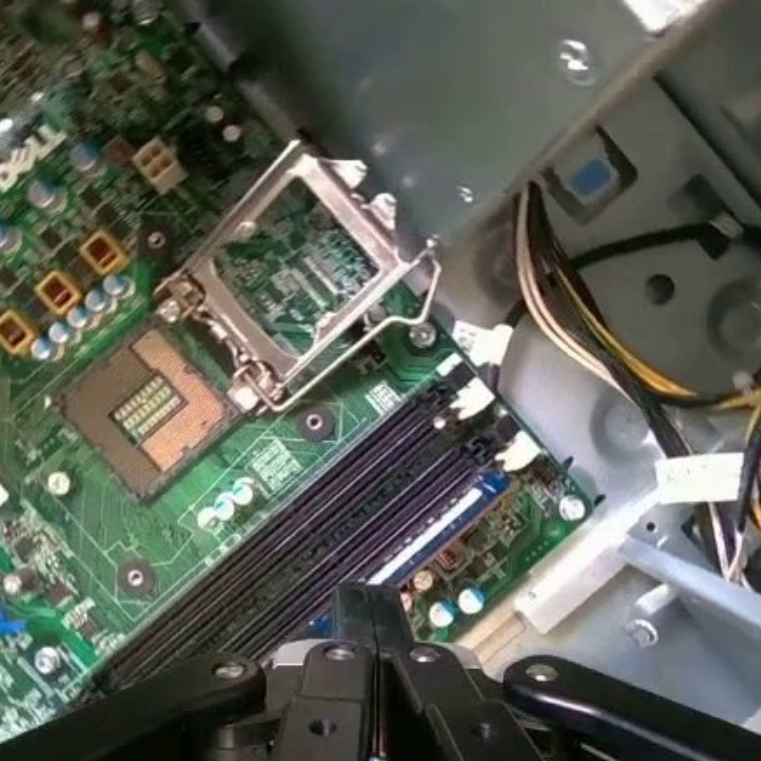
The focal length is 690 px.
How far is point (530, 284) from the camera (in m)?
0.210
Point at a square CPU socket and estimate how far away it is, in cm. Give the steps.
Position in the image: (145, 406)
Opposite edges: (102, 359), (191, 459)
Apparent size = sqrt((191 - 102)^2 + (459 - 359)^2) = 134 px
Physical size ≈ 4.2 cm
Depth = focal length * physical size / apparent size = 690 * 4.2 / 134 = 21.6 cm
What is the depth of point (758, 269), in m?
0.225
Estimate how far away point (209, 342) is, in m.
0.215
